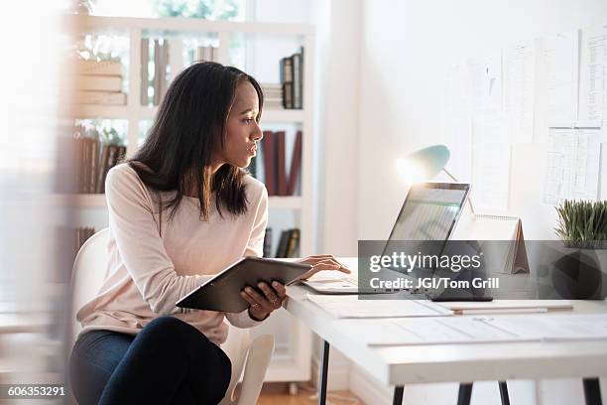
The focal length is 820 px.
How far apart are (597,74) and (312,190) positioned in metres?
2.02

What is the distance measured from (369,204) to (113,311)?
5.28 feet

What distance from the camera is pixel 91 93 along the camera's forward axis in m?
3.31

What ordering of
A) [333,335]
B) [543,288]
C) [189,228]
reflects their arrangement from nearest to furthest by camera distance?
[333,335] < [543,288] < [189,228]

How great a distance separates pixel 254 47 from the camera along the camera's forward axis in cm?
395

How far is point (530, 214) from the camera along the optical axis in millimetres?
2094

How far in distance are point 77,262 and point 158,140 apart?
39 centimetres

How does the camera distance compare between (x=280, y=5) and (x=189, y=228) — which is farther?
(x=280, y=5)

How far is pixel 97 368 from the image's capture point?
5.88 ft

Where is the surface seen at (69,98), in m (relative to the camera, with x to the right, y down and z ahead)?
(-0.74, -0.33, 2.59)

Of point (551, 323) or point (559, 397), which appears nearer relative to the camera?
point (551, 323)

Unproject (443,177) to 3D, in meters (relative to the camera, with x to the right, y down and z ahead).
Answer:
(0.46, -0.08, 2.68)

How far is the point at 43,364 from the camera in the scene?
2365mm

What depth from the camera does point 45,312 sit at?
2322mm

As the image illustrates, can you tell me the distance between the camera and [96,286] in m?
2.17

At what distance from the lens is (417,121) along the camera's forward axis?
2908 mm

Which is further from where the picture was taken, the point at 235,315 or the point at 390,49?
the point at 390,49

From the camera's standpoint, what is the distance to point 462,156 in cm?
252

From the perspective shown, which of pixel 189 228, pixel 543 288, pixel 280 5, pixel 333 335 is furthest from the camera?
pixel 280 5

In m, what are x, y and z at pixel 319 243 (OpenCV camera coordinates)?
(0.07, 0.19, 3.70)

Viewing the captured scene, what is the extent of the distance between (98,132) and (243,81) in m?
1.44

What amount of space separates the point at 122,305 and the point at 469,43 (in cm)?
129

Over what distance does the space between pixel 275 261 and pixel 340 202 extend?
6.37 ft
